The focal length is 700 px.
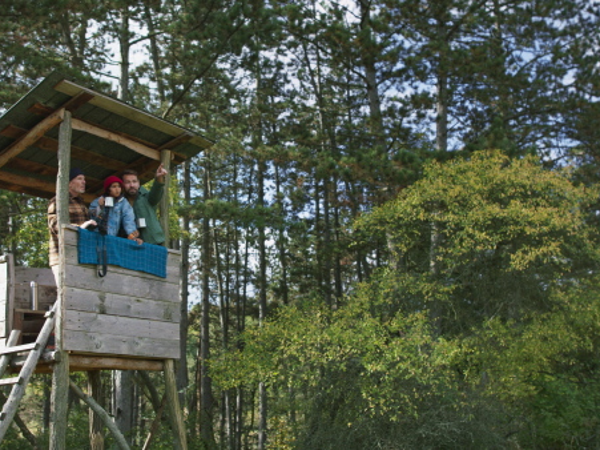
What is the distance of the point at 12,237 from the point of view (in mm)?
14787

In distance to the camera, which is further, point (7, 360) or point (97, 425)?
point (97, 425)

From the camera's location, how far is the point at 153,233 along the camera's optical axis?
718 centimetres

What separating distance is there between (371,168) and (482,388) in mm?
4919

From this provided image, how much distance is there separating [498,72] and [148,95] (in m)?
10.5

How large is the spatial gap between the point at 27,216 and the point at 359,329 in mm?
7716

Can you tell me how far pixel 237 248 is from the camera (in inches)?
1063

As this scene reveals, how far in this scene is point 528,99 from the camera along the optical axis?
1811 cm

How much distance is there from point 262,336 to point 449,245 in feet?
14.4

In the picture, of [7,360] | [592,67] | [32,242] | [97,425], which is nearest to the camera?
[7,360]

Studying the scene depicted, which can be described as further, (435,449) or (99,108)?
(435,449)

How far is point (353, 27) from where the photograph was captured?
17445mm

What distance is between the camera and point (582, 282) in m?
16.1

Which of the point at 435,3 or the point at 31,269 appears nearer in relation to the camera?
the point at 31,269

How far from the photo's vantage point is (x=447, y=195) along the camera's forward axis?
14.2 metres

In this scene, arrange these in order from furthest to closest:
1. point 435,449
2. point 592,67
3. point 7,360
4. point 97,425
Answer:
point 592,67, point 435,449, point 97,425, point 7,360

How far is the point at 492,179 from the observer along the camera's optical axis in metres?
14.2

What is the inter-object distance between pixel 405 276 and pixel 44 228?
7.53 meters

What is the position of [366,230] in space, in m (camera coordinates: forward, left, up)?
(16.15, -1.53, -0.14)

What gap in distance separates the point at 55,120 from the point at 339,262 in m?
17.3

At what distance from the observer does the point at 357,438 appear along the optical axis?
12.2 meters

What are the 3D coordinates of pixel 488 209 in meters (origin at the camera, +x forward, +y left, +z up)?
(13.73, -3.67, 0.30)

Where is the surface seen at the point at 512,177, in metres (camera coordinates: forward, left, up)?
(14.10, -4.25, 0.94)
